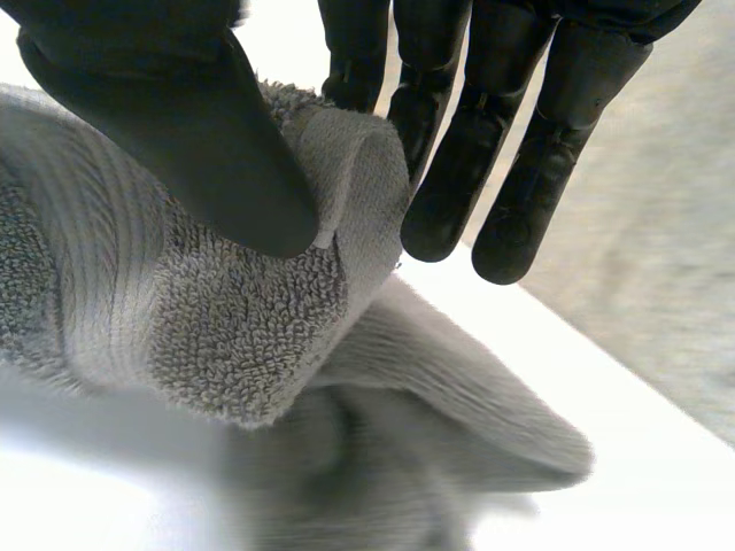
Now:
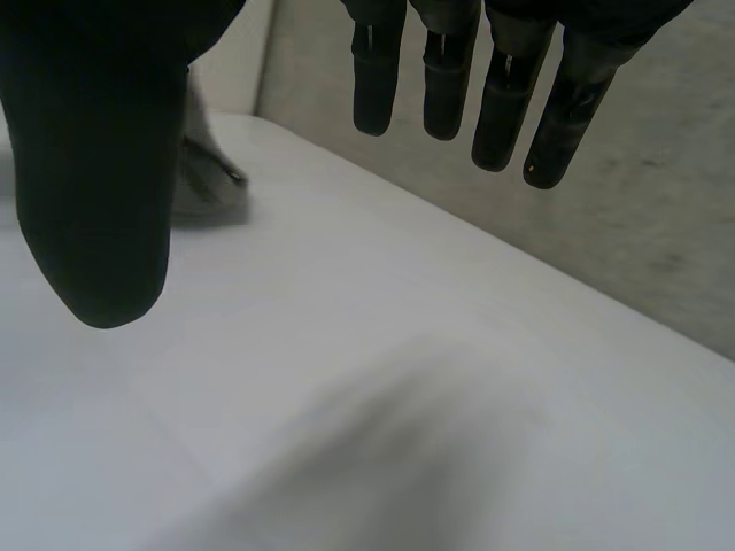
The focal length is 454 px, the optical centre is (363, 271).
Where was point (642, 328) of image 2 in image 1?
[698, 438]
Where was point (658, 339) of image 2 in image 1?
[714, 453]
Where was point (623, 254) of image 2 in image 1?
[684, 358]
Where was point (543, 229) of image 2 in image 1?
[605, 316]
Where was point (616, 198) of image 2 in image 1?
[686, 302]
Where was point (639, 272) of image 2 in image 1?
[698, 380]
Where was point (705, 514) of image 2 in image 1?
out of view
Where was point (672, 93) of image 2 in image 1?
out of view
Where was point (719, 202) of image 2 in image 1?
out of view
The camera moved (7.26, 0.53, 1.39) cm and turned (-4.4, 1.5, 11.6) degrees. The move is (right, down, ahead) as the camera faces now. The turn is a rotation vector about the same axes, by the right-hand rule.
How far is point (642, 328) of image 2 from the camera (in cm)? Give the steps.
Match in image 1: (698, 438)
Lens distortion: small
Corrected for the turn = (698, 438) rotated by (4.4, -1.5, -11.6) degrees = (696, 331)
Disparity in x = 696 - 642 = 54 px
Pixels from centre = 696 - 363 = 333 px
Depth = (focal length · move right - pixels from centre · move ahead) / disparity = (454 · 7.26 - 333 · 1.39) / 54 = (3296.04 - 462.87) / 54 = 2833.17 / 54 = 52.5 cm
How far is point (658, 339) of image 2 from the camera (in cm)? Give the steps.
Match in image 1: (714, 453)
Lens distortion: small
Corrected for the turn = (714, 453) rotated by (4.4, -1.5, -11.6) degrees = (713, 342)
Disparity in x = 713 - 658 = 55 px
Pixels from centre = 713 - 363 = 350 px
Depth = (focal length · move right - pixels from centre · move ahead) / disparity = (454 · 7.26 - 350 · 1.39) / 55 = (3296.04 - 486.5) / 55 = 2809.54 / 55 = 51.1 cm
